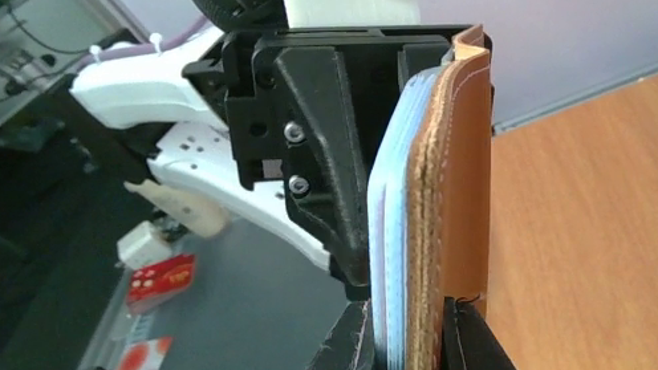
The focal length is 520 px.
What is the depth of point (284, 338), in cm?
61.4
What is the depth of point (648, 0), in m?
0.665
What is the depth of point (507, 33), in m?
0.696
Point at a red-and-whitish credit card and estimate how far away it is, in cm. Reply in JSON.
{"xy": [163, 280], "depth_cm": 75.4}
